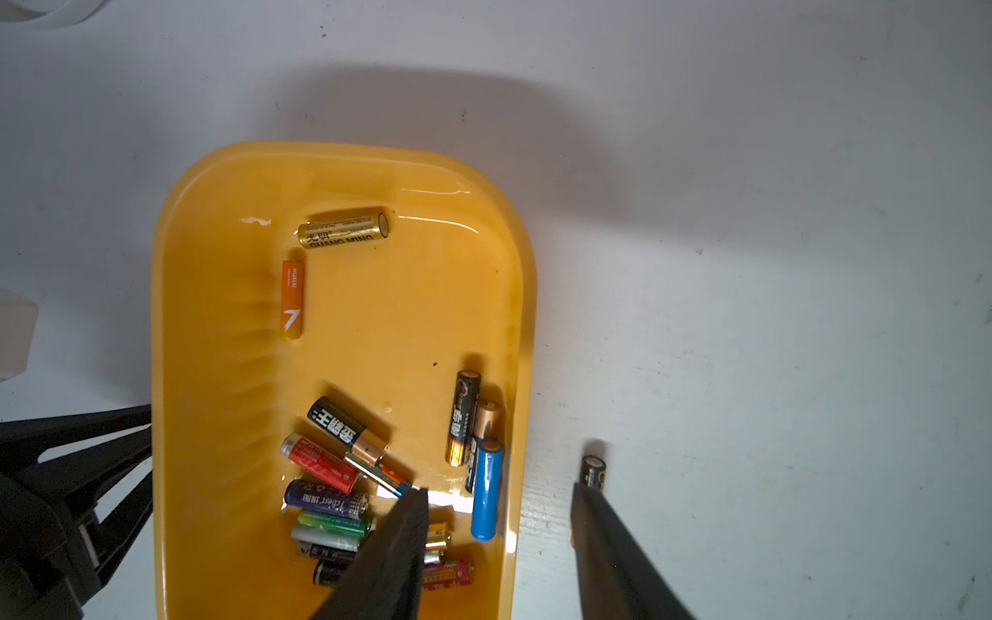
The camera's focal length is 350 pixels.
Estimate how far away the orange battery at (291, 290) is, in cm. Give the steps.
Physical size ≈ 4.2 cm
Edges: (290, 338), (293, 261)
Size in the image = √((293 − 290)² + (338 − 261)²) = 77 px
Depth = focal length × physical size / size in the image = 350 × 4.2 / 77 = 19.1 cm
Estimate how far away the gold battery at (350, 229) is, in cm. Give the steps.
Physical size ≈ 5.1 cm
Edges: (297, 237), (388, 224)
Size in the image = √((388 − 297)² + (237 − 224)²) = 92 px
Depth = focal length × physical size / size in the image = 350 × 5.1 / 92 = 19.4 cm
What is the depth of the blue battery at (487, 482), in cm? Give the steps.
Physical size ≈ 5.3 cm
Edges: (483, 541), (491, 439)
Size in the image = √((491 − 483)² + (541 − 439)²) = 102 px
Depth = focal length × physical size / size in the image = 350 × 5.3 / 102 = 18.2 cm
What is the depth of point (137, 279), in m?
0.22
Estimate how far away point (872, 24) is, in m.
0.17
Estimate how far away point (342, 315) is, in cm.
20.6
